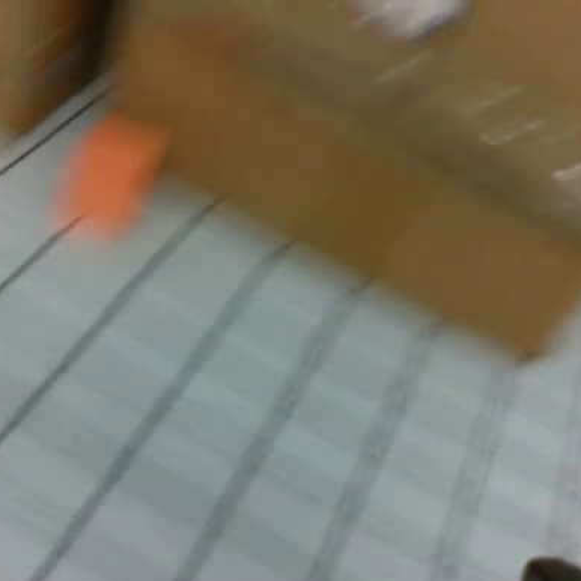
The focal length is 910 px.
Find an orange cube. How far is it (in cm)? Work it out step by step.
Location: (110, 175)
Edge pixels: (84, 230), (135, 119)
Apparent size = √((135 − 84)² + (230 − 119)²) = 122 px
True size ≈ 6.3 cm
Distance = focal length × true size / apparent size = 910 × 6.3 / 122 = 47.0 cm
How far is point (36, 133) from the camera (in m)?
0.510
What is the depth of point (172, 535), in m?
0.369
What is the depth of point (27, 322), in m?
0.424
